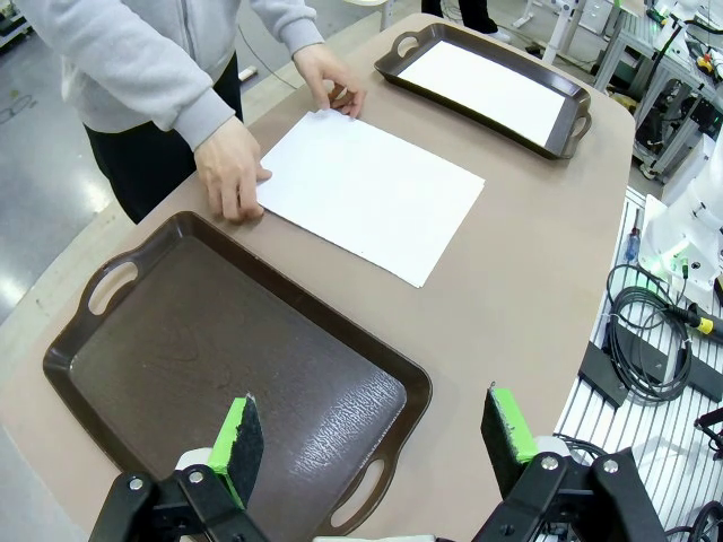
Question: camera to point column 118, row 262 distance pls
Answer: About 45.0 centimetres.

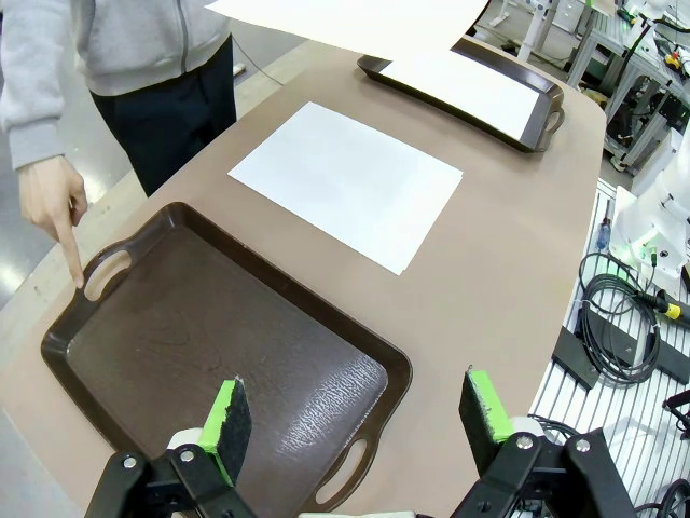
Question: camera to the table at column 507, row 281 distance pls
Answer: About 50.1 centimetres.

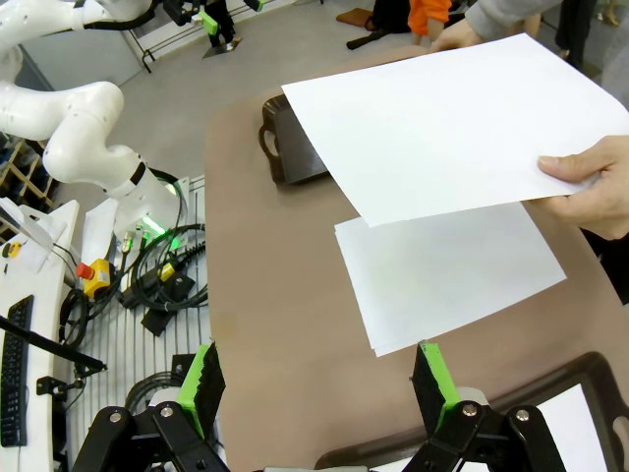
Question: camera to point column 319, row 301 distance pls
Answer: About 50.2 centimetres.

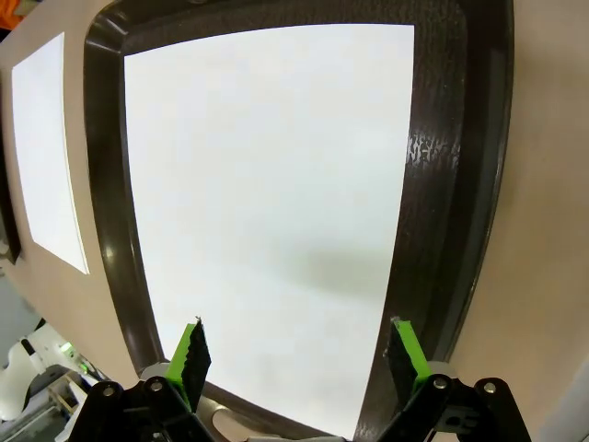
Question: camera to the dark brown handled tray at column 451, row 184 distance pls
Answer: About 14.6 centimetres.

